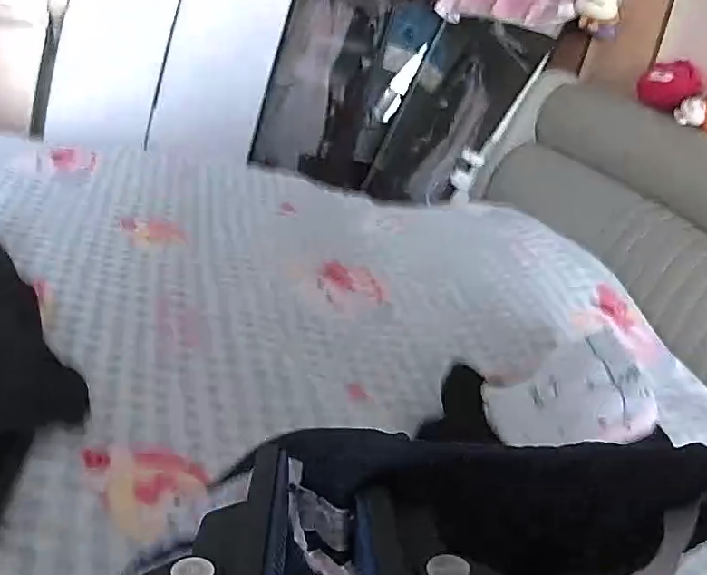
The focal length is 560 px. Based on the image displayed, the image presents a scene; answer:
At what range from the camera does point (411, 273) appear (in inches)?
42.65

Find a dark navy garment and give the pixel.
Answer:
(550, 496)

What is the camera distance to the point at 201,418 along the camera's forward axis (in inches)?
22.78

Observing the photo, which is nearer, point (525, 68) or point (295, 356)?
point (295, 356)

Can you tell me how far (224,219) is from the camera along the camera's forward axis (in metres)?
1.084

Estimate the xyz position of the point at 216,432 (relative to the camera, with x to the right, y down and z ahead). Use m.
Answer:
(-0.145, 0.153, 0.566)

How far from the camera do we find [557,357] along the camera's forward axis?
646mm

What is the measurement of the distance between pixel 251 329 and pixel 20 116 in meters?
1.617

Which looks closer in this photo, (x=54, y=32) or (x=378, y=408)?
(x=378, y=408)

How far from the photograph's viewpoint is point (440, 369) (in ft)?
2.702

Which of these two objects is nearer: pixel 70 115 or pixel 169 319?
pixel 169 319

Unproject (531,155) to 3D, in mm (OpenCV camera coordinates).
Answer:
(506, -374, 1497)

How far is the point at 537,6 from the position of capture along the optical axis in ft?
5.295

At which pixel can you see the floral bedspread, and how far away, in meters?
(233, 278), 0.885 meters

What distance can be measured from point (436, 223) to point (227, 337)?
0.683m

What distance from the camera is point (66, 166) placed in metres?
1.071

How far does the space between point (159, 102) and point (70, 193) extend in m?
1.020

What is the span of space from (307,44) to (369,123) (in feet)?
1.345

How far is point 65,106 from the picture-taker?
1.753 meters
